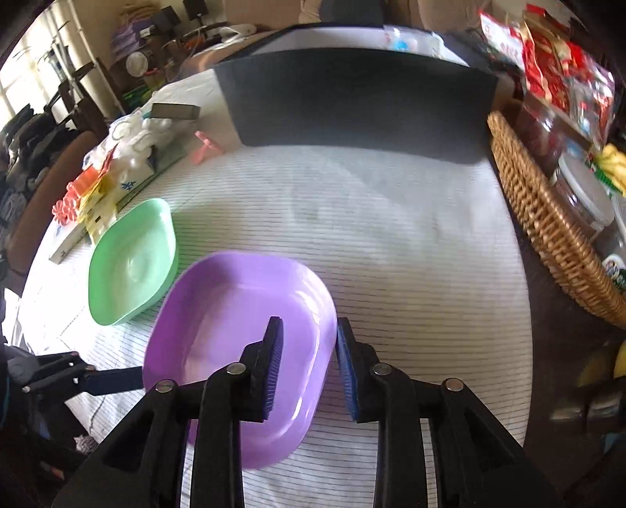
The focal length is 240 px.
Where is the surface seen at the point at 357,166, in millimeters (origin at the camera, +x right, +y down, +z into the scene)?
(52, -95, 229)

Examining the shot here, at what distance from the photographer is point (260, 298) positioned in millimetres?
164

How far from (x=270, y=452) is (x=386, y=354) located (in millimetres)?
96

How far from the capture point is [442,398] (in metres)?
0.062

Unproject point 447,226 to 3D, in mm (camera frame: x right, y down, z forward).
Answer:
(121, -29, 181)

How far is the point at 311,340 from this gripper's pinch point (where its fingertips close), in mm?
21

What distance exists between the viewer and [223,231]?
0.211 meters

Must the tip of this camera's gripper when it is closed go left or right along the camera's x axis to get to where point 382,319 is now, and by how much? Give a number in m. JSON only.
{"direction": "right", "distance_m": 0.050}

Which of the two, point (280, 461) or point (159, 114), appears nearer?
point (280, 461)

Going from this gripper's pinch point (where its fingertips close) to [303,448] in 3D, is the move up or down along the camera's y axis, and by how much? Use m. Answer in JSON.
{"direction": "down", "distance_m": 0.085}

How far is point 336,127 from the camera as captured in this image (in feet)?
0.733

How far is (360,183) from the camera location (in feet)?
0.709

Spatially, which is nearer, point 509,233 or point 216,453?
point 216,453

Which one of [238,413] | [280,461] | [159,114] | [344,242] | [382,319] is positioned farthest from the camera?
[159,114]

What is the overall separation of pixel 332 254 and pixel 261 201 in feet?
0.291

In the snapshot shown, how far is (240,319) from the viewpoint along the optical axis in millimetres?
160

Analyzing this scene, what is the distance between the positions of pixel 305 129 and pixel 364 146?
6.6cm

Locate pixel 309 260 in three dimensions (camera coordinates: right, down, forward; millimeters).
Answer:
(2, 1, 185)

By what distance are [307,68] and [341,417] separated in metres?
0.276

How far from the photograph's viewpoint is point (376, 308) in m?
0.159

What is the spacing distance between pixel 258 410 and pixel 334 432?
0.302 feet

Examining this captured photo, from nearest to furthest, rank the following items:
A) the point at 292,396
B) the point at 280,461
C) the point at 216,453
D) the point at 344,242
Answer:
the point at 216,453
the point at 280,461
the point at 292,396
the point at 344,242

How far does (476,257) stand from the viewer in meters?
0.163

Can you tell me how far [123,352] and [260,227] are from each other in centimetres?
17.9

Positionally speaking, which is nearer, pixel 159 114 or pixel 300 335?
pixel 300 335

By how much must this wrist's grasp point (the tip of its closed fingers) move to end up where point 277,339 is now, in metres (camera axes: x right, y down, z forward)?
(-0.014, -0.001, -0.026)

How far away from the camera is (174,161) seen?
0.288 m
